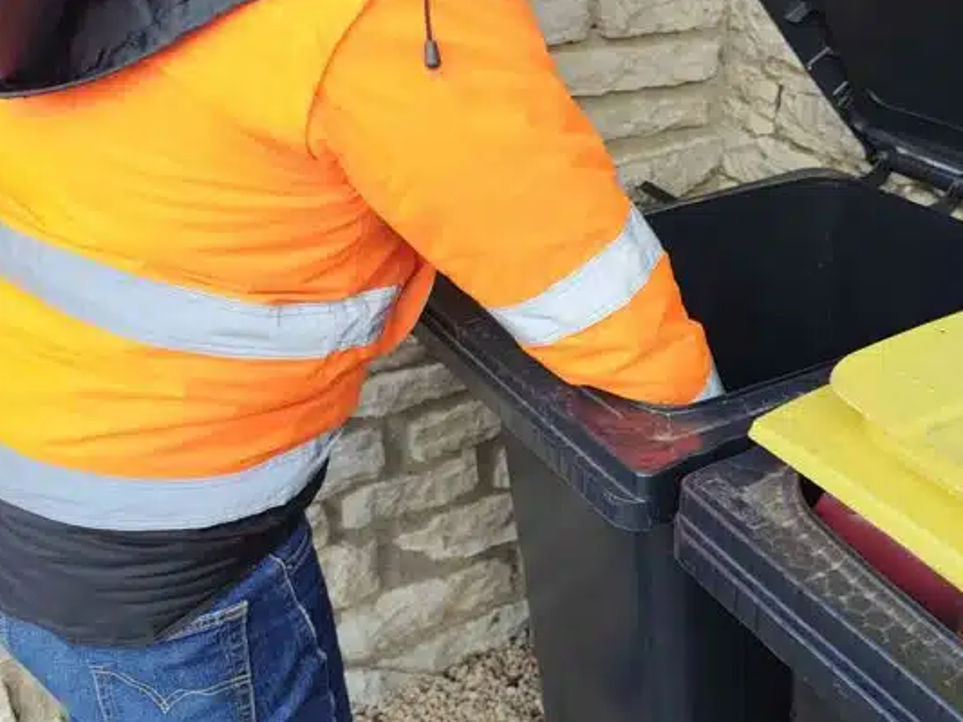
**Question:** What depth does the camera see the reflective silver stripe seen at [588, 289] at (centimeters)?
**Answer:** Around 174.4 centimeters

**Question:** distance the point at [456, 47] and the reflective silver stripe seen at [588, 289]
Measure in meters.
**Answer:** Around 0.271 meters

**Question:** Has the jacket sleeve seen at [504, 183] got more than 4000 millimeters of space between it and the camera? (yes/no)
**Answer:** No

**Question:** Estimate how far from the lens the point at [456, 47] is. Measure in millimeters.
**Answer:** Around 1603 millimeters

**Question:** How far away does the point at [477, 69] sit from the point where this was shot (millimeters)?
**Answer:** Around 1617 millimeters

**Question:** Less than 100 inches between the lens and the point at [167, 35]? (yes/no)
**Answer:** Yes

